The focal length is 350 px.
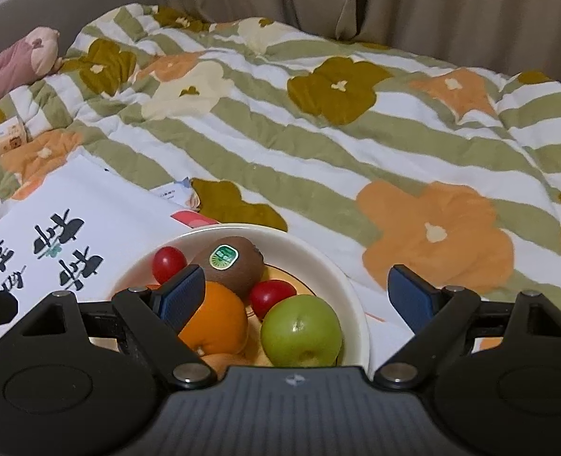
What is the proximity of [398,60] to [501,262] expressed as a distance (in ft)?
2.40

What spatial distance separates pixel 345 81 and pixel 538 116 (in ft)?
1.65

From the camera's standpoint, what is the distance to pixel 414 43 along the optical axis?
98.9 cm

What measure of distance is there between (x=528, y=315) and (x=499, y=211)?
1.773 feet

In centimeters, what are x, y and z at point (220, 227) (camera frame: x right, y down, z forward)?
(-4.9, 0.0, 28.7)

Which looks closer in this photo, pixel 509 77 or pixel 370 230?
pixel 370 230

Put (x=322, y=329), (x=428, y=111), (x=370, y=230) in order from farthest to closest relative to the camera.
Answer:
(x=428, y=111), (x=370, y=230), (x=322, y=329)

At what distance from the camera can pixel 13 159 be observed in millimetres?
721

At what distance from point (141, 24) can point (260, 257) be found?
1266 mm

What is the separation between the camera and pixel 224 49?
103.8cm

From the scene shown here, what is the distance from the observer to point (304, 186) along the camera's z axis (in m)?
0.62

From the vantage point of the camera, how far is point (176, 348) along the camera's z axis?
0.07m

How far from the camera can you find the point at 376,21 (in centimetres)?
95.2

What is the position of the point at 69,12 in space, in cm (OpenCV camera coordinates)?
(-85.2, -81.4, 100.4)

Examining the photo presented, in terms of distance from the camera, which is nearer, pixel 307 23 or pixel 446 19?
pixel 446 19

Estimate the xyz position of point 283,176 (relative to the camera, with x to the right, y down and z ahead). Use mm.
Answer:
(6, -94, 647)

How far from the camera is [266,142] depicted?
730mm

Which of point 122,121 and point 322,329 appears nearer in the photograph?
point 322,329

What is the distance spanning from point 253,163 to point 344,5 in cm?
61.8

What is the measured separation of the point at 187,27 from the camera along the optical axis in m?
1.25

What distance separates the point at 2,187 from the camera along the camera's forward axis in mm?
680

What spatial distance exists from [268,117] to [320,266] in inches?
22.90

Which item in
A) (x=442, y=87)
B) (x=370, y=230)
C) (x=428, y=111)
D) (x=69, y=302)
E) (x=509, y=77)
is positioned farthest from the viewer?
(x=509, y=77)
